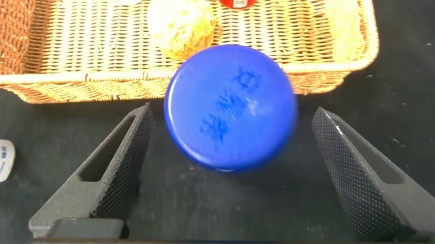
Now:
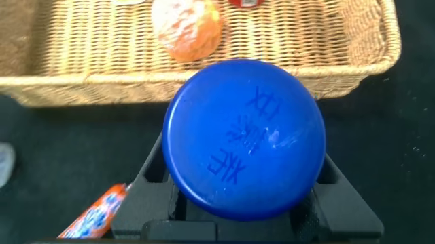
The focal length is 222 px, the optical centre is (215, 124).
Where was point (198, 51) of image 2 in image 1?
[192, 50]
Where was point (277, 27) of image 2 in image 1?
[267, 27]
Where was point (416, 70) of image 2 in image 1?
[396, 67]
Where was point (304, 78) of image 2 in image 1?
[290, 74]
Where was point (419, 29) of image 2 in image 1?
[398, 29]
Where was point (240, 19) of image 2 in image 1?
[232, 19]
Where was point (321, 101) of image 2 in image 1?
[308, 96]
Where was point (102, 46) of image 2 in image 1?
[100, 45]
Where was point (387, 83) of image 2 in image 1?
[370, 79]
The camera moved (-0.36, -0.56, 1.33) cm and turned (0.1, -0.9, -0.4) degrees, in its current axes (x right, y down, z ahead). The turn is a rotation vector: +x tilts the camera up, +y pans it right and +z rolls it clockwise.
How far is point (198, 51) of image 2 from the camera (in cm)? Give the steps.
Same point in image 1: (192, 50)
Lens distortion: small
Without the rotation = (192, 50) rotated by (-0.1, 0.9, 0.4) degrees = (196, 50)
Disparity in x = 196 - 198 = -2 px, too small to triangulate
Depth ~ 22.8 cm
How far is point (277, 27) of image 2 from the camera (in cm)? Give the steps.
Same point in image 1: (267, 27)
Lens distortion: small
Without the rotation = (267, 27) rotated by (-0.1, 0.9, 0.4) degrees = (271, 27)
Disparity in x = 271 - 277 = -6 px, too small to triangulate
Depth ~ 26.2 cm
